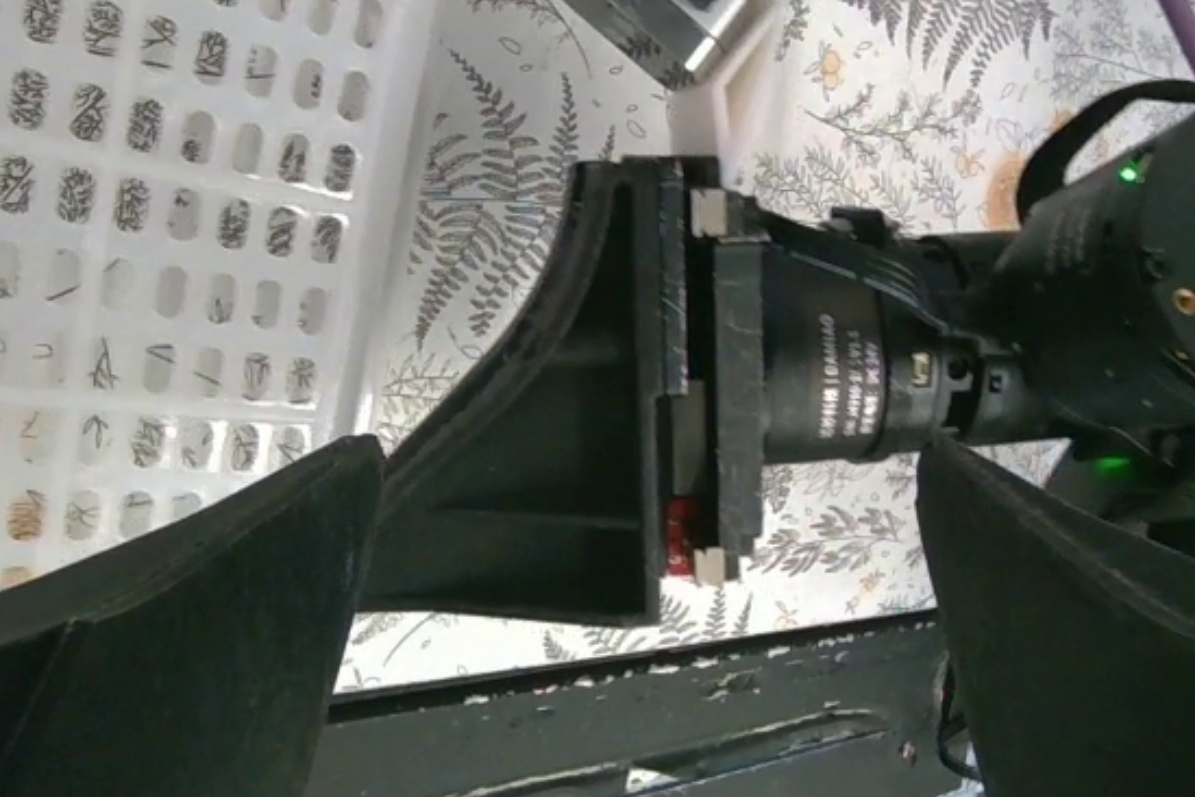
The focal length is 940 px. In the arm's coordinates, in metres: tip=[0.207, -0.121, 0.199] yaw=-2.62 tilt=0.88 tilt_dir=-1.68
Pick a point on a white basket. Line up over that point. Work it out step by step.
White basket: pixel (66, 129)
Spot straight below the gripper: (314, 295)
Offset right in the image ~ -0.063 m
Offset up in the image ~ 0.052 m
Image right, in the arm's axes = (cos(yaw), sin(yaw)) = (cos(-2.62), sin(-2.62)) = (-0.867, -0.498)
Image up, in the arm's axes = (-sin(yaw), cos(yaw)) = (0.498, -0.867)
Move = offset right * image right + offset up * image up = -0.063 * (-0.867, -0.498) + 0.052 * (0.498, -0.867) = (0.081, -0.014) m
Target = tip + move = (0.207, -0.121) + (0.081, -0.014) = (0.288, -0.135) m
Length of the move = sqrt(0.081**2 + (-0.014)**2) = 0.082 m
Already lined up (within 0.02 m)? 0.082 >= 0.02, so no
